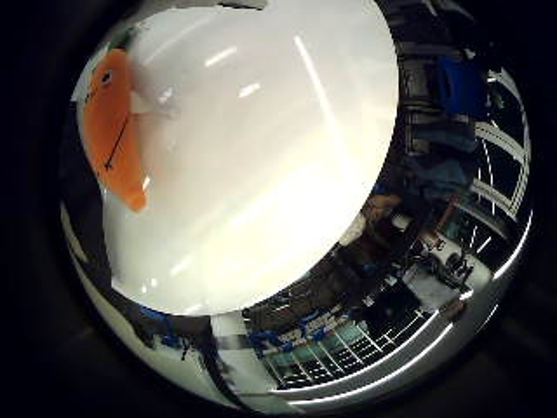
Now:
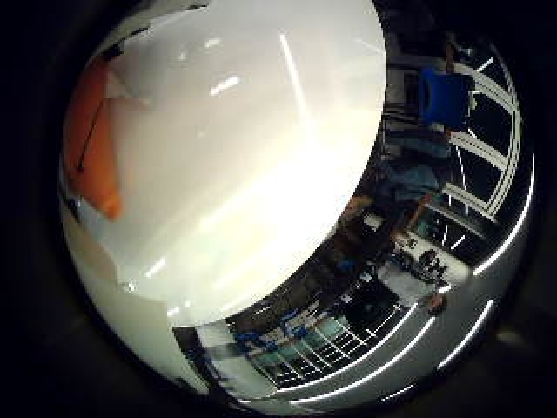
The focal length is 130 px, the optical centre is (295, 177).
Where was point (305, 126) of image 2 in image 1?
[319, 123]
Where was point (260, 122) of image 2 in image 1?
[276, 122]
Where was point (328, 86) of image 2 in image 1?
[338, 83]
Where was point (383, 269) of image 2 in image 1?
[410, 272]
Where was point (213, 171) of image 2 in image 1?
[237, 166]
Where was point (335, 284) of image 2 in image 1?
[358, 287]
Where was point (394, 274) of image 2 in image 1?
[420, 277]
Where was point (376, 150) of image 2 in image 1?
[402, 147]
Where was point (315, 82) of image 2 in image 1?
[325, 81]
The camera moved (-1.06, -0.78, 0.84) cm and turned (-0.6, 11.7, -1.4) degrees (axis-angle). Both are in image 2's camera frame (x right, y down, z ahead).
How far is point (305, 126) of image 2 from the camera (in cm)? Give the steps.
Same point in image 1: (319, 123)
Lens distortion: small
Without the rotation = (319, 123) rotated by (0.6, -11.7, 1.4) degrees = (294, 123)
Parallax in x = 294 − 305 = -11 px
Pixels from centre = 294 − 295 = -1 px
Depth = (focal length × move right − pixels from centre × move ahead) / parallax = (130 × (-1.06) − (-1) × 0.84) / (-11) = (-137.8 − (-0.84)) / (-11) = -136.96 / (-11) = 12.5 cm
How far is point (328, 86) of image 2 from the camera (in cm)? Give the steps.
Same point in image 1: (338, 83)
Lens distortion: too large to triangulate
Depth ≈ 12.3 cm
